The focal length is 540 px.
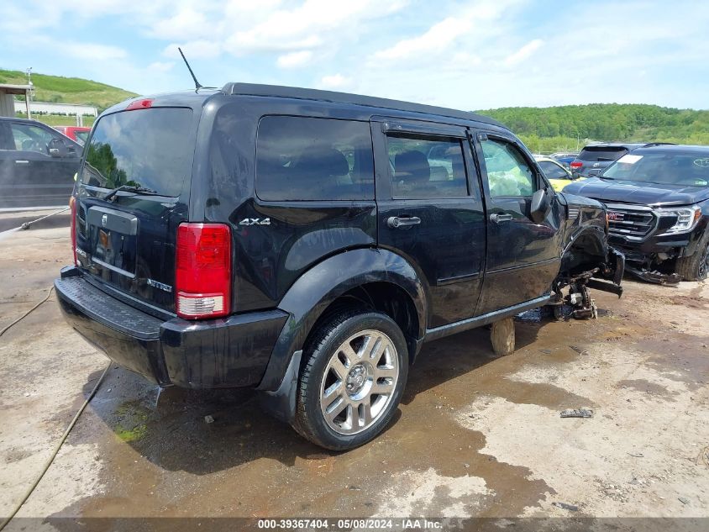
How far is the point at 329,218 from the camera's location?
2.88 m

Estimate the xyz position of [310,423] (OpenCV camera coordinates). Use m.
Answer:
(-0.23, 0.83, 2.87)

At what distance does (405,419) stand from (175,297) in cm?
176

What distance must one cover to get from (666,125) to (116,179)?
77.5 m

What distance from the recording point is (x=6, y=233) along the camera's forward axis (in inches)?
364

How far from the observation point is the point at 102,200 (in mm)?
3149

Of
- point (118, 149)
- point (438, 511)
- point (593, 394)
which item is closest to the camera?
point (438, 511)

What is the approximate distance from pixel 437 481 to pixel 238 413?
1384 mm

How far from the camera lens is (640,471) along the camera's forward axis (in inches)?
119

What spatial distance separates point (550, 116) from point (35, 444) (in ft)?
245

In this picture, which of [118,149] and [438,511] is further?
[118,149]

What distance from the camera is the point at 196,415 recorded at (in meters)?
3.52

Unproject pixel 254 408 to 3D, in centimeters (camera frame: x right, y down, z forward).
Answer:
(-67, 95, 364)

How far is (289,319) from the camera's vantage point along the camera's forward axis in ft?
8.88

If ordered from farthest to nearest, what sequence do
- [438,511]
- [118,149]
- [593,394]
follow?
[593,394] → [118,149] → [438,511]

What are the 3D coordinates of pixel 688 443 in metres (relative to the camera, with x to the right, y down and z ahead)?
(2.06, 1.09, 3.34)

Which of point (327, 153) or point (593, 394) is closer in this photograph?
point (327, 153)

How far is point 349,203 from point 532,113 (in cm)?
7627

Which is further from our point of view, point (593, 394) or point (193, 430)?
point (593, 394)

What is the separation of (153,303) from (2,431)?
145 centimetres

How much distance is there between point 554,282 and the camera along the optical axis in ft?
18.3

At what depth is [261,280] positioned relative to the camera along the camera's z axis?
263 cm

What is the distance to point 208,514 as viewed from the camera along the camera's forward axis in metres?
2.60
